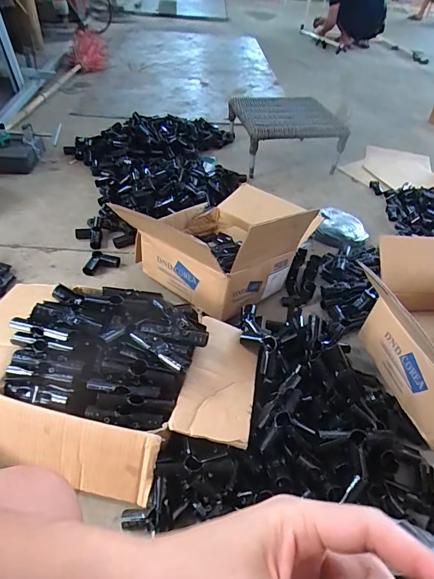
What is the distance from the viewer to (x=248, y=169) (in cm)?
162.2

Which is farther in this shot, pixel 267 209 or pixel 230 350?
pixel 267 209

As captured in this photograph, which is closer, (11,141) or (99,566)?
(99,566)

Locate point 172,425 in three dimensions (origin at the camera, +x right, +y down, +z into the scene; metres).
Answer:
(-0.075, 0.231, 0.646)

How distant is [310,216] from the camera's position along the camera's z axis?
37.67 inches

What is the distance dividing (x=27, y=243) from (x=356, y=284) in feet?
3.332

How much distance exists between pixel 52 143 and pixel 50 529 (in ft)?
5.818

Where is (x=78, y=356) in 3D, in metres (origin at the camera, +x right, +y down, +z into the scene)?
(-0.256, 0.124, 0.700)

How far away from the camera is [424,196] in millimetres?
1463

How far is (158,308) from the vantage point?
0.793 m

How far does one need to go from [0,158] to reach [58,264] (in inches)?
29.43

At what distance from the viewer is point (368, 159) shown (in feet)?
5.906

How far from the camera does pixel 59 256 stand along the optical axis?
1167 millimetres

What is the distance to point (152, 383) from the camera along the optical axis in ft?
2.189

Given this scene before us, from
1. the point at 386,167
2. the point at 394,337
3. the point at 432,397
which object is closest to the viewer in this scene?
the point at 432,397

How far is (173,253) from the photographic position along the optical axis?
37.73 inches

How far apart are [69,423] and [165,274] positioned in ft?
1.539

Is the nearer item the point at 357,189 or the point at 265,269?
the point at 265,269

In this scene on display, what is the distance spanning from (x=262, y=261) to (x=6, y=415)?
0.618m

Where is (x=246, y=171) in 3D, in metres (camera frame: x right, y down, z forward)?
(0.124, -0.497, 1.595)

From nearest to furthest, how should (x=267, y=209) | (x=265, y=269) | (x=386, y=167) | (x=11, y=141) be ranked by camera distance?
(x=265, y=269)
(x=267, y=209)
(x=11, y=141)
(x=386, y=167)

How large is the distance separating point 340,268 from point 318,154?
2.293 ft

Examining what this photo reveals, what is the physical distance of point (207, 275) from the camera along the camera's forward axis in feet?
2.907
